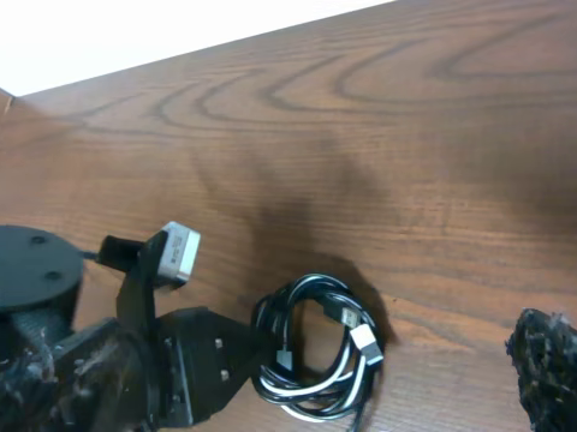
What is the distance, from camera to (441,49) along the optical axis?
1.194 ft

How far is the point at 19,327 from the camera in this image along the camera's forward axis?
0.151 metres

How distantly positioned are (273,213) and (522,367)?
0.315 metres

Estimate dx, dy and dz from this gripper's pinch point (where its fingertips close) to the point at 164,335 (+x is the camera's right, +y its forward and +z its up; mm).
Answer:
(-80, 144, -38)

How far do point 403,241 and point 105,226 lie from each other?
0.403 meters

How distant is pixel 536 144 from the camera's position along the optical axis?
0.944ft

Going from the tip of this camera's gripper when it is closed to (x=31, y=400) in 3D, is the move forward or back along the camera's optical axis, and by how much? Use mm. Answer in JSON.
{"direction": "back", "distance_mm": 29}

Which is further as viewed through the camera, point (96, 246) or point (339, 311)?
point (96, 246)

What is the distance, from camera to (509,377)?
0.244 metres

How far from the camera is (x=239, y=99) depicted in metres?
0.489

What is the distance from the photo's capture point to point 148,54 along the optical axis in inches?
24.39

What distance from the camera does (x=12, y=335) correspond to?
15.0 centimetres

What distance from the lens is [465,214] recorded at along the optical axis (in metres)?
0.296

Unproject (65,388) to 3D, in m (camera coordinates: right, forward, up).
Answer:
(-0.041, 0.073, -0.032)

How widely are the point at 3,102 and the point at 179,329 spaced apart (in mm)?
893

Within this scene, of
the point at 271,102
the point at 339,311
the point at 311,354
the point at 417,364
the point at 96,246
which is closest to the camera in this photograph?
the point at 417,364

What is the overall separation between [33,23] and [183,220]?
1.437 feet

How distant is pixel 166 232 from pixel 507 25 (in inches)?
13.46

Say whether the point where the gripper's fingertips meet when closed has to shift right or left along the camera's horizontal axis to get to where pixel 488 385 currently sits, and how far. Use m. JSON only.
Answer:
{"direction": "right", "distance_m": 0.126}

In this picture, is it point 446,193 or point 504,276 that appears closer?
point 504,276

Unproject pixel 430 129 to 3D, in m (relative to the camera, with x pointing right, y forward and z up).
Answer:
(0.127, 0.339, 0.077)

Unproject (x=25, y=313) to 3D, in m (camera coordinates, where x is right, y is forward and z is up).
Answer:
(-0.101, 0.156, -0.038)

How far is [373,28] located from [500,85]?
163mm

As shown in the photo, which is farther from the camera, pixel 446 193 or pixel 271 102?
pixel 271 102

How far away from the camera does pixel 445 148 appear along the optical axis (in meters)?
0.326

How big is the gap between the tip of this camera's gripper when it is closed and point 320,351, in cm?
23.5

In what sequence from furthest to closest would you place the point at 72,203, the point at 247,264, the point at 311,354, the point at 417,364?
the point at 72,203 → the point at 247,264 → the point at 311,354 → the point at 417,364
